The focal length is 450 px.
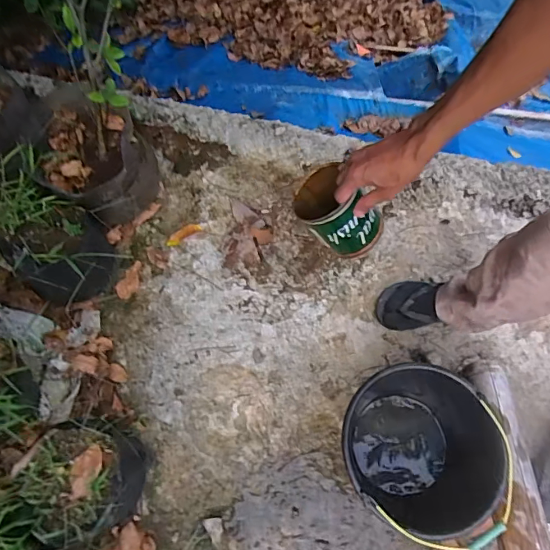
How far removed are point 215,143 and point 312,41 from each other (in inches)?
43.57

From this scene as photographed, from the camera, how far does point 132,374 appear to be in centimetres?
98.6

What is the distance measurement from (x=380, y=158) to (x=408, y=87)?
69.12 inches

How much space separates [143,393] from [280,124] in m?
0.747

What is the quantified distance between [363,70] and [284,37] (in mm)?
380

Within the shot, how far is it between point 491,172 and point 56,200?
3.382 feet

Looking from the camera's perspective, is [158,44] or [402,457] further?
[158,44]

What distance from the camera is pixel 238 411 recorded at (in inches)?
37.97

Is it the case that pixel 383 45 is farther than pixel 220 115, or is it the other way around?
pixel 383 45

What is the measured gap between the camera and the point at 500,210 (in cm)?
112.0

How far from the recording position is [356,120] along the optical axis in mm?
1775

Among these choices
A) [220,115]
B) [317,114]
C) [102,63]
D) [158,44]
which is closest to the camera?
[102,63]

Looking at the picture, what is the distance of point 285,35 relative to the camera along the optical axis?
6.461ft

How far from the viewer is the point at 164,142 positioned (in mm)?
1175

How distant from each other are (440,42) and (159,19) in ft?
4.225

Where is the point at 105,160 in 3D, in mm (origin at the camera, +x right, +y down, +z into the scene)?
(-383, -258, 1004)

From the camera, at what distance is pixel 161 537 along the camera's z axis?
879 millimetres

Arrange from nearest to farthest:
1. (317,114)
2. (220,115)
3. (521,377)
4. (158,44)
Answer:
(521,377) → (220,115) → (317,114) → (158,44)

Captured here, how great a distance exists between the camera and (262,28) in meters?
1.990

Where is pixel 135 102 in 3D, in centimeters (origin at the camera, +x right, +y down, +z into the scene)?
(-37.6, -46.5, 120.1)

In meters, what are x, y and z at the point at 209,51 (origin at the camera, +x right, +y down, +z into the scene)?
(-0.283, -0.959, 1.910)

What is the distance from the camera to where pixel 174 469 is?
92.5cm

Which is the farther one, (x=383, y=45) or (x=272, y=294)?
(x=383, y=45)
